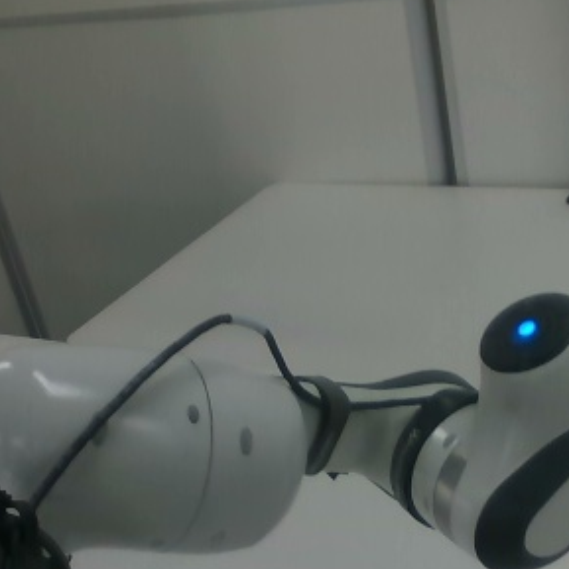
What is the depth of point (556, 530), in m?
0.765
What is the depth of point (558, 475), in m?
0.748
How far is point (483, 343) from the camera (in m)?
0.770
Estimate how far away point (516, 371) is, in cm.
74.0
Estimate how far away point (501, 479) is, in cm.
75.1
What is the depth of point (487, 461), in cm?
75.6
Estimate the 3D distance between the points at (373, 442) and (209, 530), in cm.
22.6
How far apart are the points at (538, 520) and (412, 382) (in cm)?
15.2
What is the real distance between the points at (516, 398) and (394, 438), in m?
0.111
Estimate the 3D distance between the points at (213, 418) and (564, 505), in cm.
25.7
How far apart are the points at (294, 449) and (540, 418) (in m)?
0.184
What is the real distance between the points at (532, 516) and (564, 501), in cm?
2.4
